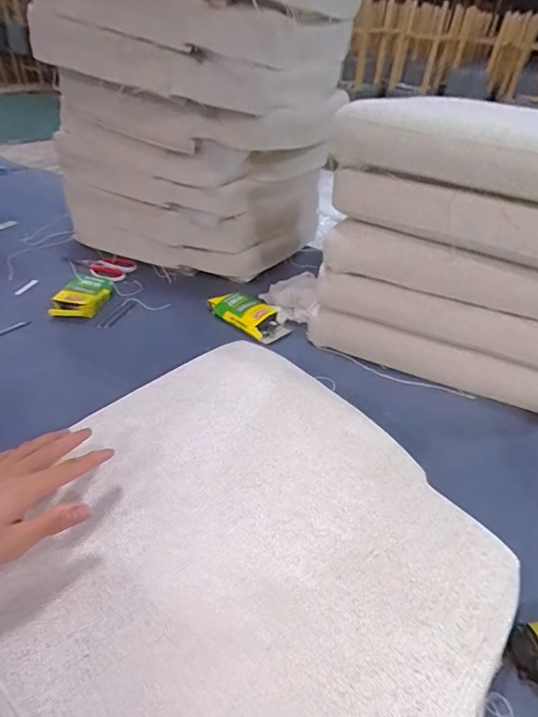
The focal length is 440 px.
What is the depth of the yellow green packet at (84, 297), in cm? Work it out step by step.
Edges: (51, 297), (110, 297)
Physical size ≈ 12.2 cm
Size in the image = 110 - 51 = 59 px
Distance = focal length · physical size / size in the image = 440 · 12.2 / 59 = 91.0 cm
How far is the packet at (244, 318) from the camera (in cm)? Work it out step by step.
Edges: (217, 296), (284, 336)
Physical size ≈ 16.5 cm
Size in the image = √((284 - 217)² + (336 - 296)²) = 78 px
Distance = focal length · physical size / size in the image = 440 · 16.5 / 78 = 93.1 cm
